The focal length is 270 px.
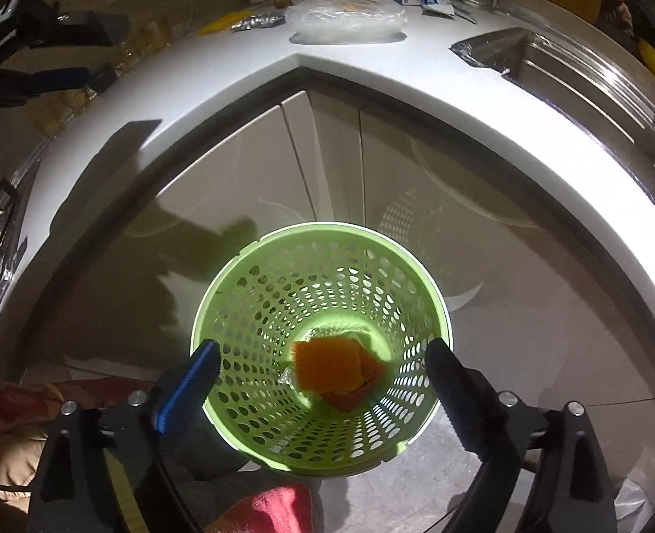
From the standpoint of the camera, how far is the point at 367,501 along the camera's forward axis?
0.653 meters

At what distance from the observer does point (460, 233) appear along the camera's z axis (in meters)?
0.252

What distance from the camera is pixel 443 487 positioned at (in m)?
0.634

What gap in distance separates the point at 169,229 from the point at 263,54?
0.722 feet

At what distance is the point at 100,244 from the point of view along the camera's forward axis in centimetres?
20.3

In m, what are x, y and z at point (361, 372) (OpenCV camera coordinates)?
(0.058, 0.179, 0.440)

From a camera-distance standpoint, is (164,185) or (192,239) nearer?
(164,185)

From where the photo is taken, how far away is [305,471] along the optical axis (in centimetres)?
19.6

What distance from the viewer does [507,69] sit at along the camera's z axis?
0.161 m

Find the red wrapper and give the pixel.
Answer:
(367, 386)

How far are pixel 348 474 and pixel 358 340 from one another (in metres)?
0.305

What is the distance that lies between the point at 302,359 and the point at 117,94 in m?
0.618

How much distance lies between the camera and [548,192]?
0.134 m

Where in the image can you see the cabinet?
(323, 162)

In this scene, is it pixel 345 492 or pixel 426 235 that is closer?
pixel 426 235

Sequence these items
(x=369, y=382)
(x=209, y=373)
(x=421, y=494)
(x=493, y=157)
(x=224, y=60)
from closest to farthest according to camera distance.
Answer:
1. (x=209, y=373)
2. (x=493, y=157)
3. (x=224, y=60)
4. (x=369, y=382)
5. (x=421, y=494)

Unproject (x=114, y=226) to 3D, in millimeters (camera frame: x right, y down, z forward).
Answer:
(-208, -39, 207)

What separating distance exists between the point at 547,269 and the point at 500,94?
149mm

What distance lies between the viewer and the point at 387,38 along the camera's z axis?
210 millimetres
